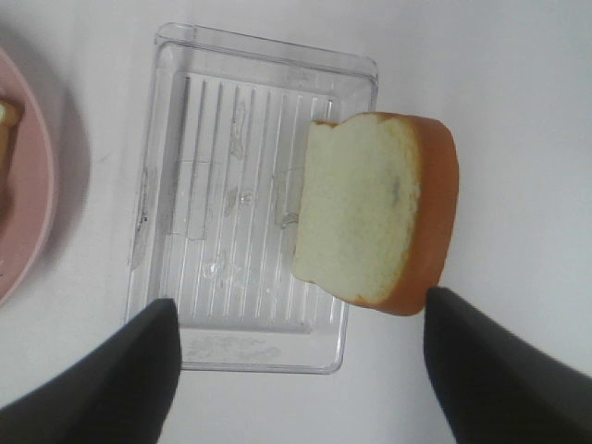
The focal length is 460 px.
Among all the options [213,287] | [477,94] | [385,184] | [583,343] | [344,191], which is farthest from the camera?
[583,343]

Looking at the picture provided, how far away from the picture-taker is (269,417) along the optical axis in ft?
1.092

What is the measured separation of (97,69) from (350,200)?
0.182 meters

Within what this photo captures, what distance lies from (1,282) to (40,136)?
9.1 centimetres

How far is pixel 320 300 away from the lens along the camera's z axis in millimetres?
336

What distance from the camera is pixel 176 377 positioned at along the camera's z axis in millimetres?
115

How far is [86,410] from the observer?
70 mm

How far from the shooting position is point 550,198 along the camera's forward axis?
0.369 m

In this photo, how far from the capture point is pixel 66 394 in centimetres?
7.5

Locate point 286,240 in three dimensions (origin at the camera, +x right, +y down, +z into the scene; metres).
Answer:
(-0.006, 0.026, 0.328)

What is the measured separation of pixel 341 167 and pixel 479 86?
0.515 feet

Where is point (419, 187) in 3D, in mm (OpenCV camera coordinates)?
(54, -8, 199)

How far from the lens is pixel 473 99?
1.152 ft

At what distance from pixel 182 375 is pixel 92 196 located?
13.5 centimetres

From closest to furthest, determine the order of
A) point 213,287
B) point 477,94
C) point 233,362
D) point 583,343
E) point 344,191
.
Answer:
point 344,191, point 233,362, point 213,287, point 477,94, point 583,343

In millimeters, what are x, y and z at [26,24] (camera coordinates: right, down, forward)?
(-165, -111, 286)

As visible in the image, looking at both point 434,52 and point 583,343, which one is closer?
point 434,52

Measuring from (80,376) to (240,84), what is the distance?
0.853 ft

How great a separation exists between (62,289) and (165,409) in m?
0.228

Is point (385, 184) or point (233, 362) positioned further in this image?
point (233, 362)

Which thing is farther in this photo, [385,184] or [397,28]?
[397,28]

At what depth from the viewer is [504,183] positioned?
14.18 inches

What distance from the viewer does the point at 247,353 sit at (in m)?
0.306
